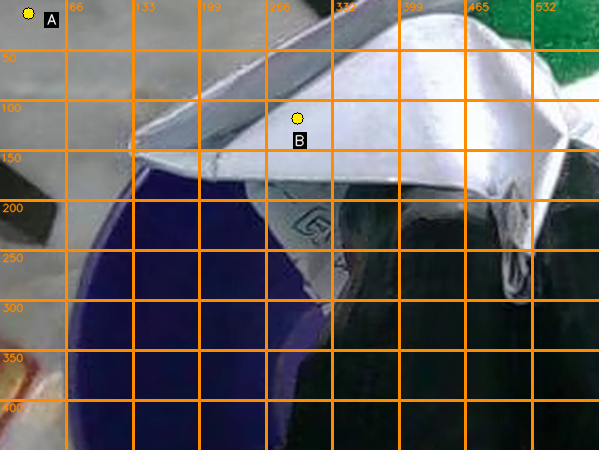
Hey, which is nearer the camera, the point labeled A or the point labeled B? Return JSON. {"answer": "point labeled B"}
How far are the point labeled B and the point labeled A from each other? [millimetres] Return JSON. {"answer_mm": 768}
